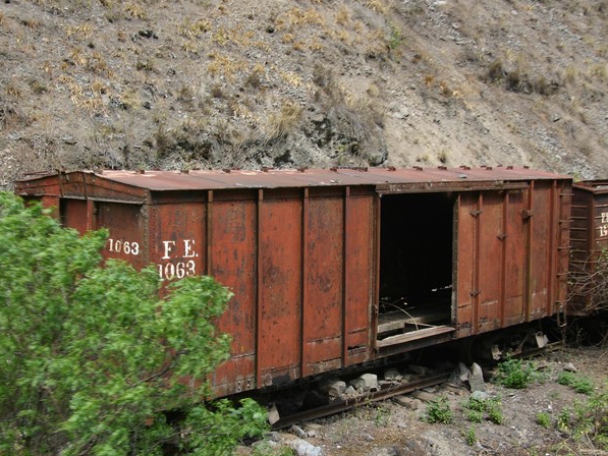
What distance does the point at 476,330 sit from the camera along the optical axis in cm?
1069

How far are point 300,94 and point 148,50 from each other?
4.40 metres

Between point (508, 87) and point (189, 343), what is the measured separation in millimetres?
26396

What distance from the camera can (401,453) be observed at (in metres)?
7.83

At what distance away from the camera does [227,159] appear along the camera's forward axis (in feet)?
52.7

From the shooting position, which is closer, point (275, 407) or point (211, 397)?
point (211, 397)

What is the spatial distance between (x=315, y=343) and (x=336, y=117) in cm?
1111

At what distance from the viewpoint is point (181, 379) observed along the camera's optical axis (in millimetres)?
6669

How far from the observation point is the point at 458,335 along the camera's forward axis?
10396 mm

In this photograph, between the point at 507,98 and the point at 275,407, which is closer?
the point at 275,407

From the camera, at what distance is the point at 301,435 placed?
8.40 m

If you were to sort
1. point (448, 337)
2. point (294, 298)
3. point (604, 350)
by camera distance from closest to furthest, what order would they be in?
point (294, 298)
point (448, 337)
point (604, 350)

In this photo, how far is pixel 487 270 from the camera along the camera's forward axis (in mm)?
10965

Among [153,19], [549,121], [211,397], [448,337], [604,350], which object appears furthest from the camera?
[549,121]

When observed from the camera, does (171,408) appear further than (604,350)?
No

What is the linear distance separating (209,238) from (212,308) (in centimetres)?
295

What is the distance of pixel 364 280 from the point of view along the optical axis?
9167mm

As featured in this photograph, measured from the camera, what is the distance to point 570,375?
11.2 metres

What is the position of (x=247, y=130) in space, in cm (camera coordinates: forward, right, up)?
(1685, -142, 246)

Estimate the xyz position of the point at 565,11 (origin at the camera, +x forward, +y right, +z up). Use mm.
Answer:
(34867, 13345, 11050)

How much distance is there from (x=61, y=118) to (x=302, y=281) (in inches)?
347

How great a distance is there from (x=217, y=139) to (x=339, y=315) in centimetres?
850

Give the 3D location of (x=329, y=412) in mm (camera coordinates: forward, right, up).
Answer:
(8931, 339, -2473)
